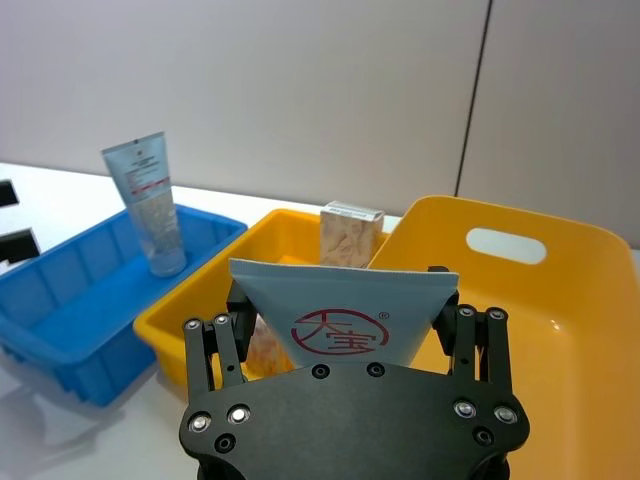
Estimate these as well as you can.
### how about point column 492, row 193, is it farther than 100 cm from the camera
no

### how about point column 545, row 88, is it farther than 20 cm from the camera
yes

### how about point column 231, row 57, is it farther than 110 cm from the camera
no

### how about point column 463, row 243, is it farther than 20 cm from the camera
yes

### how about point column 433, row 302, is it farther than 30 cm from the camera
no

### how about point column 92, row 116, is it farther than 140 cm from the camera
no

